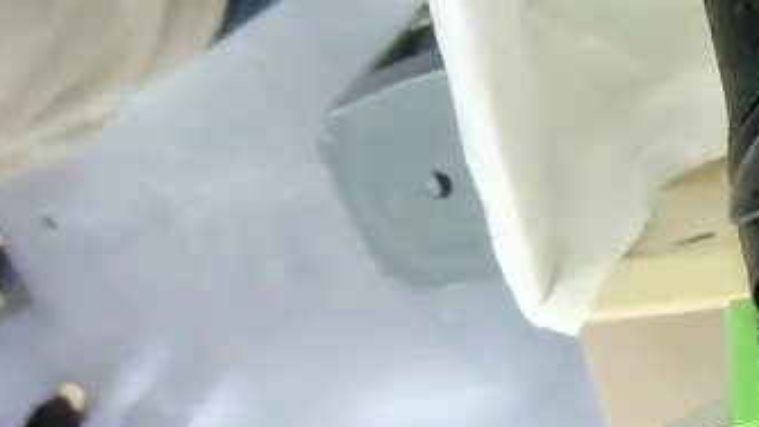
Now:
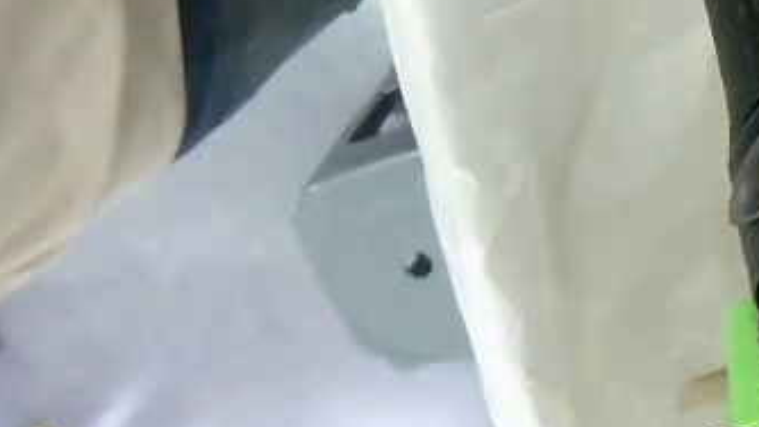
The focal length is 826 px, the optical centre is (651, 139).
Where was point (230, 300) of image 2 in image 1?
[260, 247]
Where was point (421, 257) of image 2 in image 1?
[442, 178]
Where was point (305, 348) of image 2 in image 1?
[333, 293]
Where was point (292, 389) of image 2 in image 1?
[319, 335]
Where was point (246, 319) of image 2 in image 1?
[275, 264]
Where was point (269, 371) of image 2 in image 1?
[297, 317]
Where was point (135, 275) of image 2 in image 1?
[166, 225]
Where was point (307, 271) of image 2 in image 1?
[336, 214]
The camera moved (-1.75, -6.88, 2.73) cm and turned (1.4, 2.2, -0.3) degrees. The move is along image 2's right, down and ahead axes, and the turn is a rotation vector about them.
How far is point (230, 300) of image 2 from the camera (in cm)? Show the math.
Match in image 1: (260, 247)
Lens distortion: too large to triangulate
Depth by eye ~ 143.1 cm
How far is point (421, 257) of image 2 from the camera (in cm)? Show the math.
Match in image 1: (442, 178)
Lens distortion: too large to triangulate
Depth by eye ~ 89.0 cm
